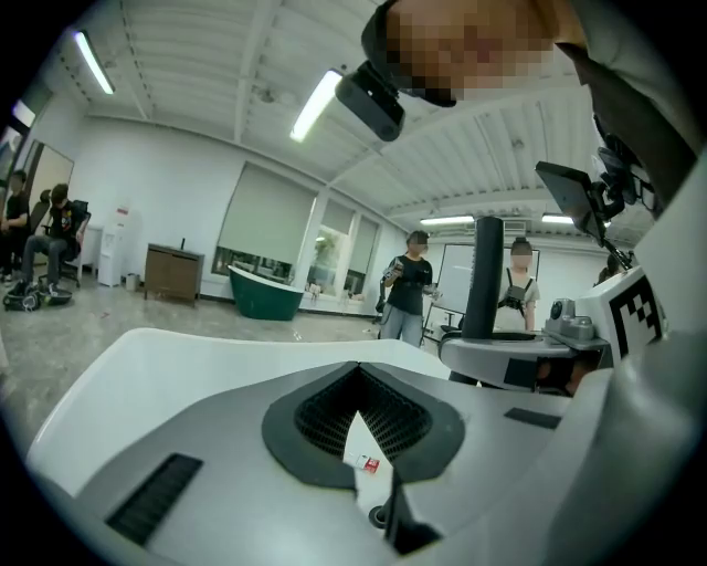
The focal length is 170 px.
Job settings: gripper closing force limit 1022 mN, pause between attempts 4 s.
Looking at this photo, what's the depth of the green tub at (263, 300)? -> about 220 centimeters
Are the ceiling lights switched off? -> No, they're on.
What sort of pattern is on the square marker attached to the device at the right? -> A blocky black-and-white pattern
Between the point at (317, 338) and the green tub at (263, 300), how far is it? -> about 95 centimeters
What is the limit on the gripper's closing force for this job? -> The gripper's closing force is limited to 1022 mN.
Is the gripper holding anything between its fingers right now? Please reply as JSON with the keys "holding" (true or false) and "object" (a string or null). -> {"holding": false, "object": null}
